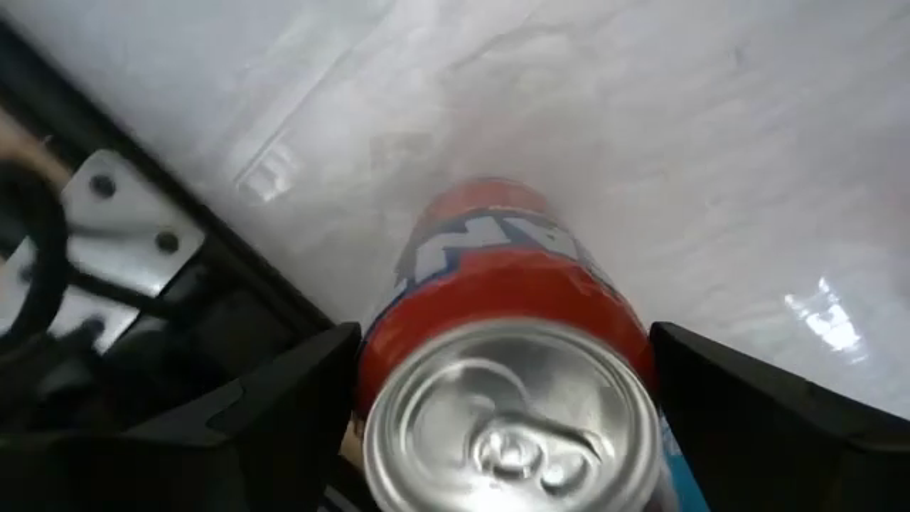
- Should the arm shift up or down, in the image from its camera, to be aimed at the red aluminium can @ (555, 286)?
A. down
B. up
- B. up
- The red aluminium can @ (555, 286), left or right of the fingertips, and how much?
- right: 7 millimeters
